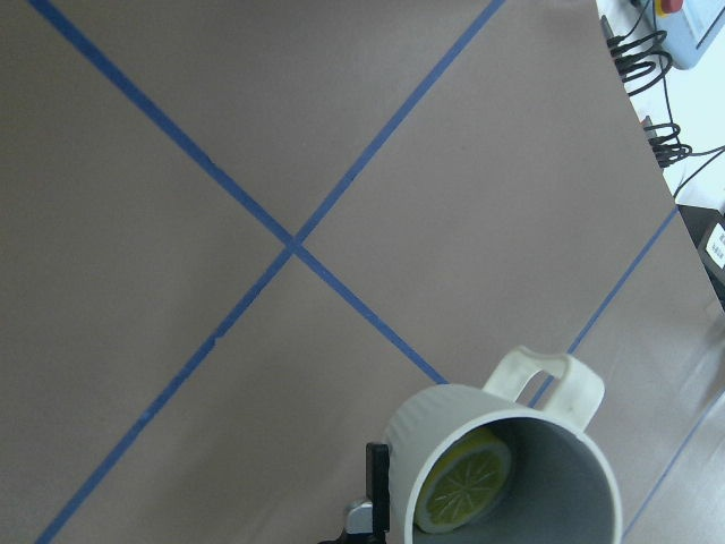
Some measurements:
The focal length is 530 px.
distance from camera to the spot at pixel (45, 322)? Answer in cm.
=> I'd estimate 37.9 cm.
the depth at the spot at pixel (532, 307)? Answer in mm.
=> About 630 mm.
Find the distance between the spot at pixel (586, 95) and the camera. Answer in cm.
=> It's roughly 58.7 cm from the lens.
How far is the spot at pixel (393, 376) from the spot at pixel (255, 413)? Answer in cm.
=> roughly 14.9 cm
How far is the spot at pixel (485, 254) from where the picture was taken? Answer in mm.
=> It's about 573 mm away.
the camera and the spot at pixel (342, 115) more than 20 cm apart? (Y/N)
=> Y
